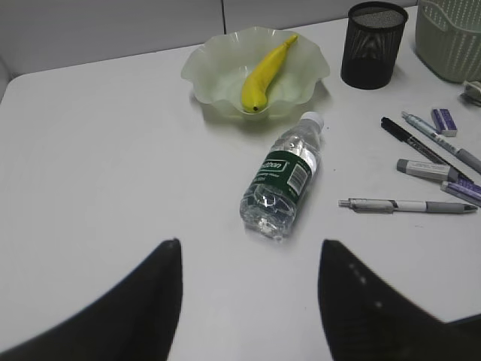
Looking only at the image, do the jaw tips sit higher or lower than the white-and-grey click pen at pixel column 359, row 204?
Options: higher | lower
lower

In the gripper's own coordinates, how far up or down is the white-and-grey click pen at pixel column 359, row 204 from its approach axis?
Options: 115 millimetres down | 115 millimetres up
115 millimetres down

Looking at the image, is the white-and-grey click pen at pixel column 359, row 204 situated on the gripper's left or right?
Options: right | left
right

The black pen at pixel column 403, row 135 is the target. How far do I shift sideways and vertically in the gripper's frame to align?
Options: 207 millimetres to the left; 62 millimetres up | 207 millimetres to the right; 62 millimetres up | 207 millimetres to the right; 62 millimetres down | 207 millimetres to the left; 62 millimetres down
207 millimetres to the right; 62 millimetres down

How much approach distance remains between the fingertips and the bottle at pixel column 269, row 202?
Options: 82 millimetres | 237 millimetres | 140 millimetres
237 millimetres

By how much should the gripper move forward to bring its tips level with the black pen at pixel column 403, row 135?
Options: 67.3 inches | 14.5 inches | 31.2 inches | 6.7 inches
14.5 inches

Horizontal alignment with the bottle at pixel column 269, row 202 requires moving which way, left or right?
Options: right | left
right

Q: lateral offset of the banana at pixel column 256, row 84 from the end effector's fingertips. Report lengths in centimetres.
1.6 centimetres to the right

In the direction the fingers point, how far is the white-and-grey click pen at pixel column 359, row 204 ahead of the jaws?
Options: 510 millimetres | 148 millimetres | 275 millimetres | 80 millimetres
275 millimetres

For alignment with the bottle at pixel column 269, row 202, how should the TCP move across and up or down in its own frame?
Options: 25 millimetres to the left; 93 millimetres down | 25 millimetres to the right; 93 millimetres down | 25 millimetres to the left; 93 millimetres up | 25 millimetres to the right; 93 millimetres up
25 millimetres to the right; 93 millimetres down

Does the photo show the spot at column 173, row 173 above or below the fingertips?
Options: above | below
above

